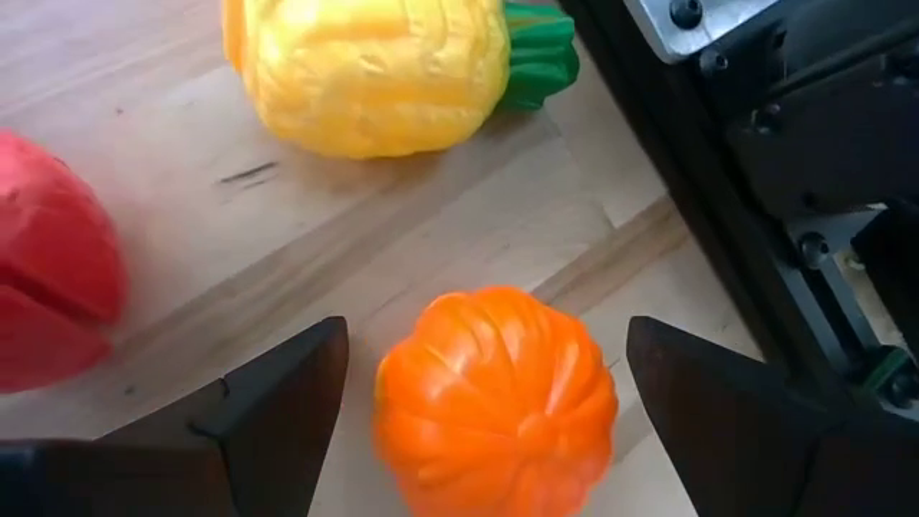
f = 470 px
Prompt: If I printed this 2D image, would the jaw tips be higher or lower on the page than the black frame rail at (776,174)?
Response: The jaw tips are lower in the 2D image.

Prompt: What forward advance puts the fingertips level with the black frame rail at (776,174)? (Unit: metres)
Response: Along the tool axis, the black frame rail at (776,174) sits beyond the tool tip by 0.008 metres.

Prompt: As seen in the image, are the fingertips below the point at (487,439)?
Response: No.

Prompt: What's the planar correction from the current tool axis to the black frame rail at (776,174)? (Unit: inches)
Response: The sideways and vertical offset from the gripper's axis to the black frame rail at (776,174) is 2.4 inches right and 1.4 inches up.

